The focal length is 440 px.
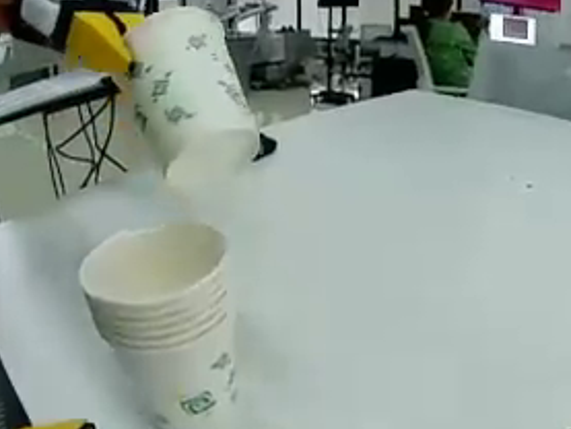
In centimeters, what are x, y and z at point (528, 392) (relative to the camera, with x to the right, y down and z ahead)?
(15.6, 11.7, 23.4)

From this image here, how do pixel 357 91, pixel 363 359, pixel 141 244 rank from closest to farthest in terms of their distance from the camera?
pixel 141 244
pixel 363 359
pixel 357 91

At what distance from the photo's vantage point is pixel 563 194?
52.0 centimetres

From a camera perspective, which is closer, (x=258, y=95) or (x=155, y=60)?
(x=155, y=60)

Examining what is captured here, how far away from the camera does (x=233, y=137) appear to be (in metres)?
0.21

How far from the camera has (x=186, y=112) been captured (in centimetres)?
20.6

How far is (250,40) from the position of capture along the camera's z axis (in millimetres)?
4725

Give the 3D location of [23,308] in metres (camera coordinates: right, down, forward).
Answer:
(-0.243, 0.084, 0.342)

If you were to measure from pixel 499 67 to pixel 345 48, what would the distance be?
12.477ft

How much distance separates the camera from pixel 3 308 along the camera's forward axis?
341 millimetres

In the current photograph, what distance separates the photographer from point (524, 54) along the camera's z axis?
1.03 meters

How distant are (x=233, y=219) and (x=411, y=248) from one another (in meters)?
0.20

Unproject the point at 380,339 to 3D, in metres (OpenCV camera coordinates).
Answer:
(0.067, 0.090, 0.298)

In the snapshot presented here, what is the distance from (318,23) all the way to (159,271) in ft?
18.05

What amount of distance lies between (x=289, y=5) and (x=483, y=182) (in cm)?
527.0

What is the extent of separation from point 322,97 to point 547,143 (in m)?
4.01

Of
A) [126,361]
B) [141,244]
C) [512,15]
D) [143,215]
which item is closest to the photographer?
[126,361]

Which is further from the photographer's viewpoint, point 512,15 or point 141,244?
point 512,15

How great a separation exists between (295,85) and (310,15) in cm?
106.2

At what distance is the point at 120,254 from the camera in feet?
0.72

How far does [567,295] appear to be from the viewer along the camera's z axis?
1.049 ft

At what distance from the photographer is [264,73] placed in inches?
192.79

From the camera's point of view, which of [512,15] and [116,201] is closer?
[116,201]
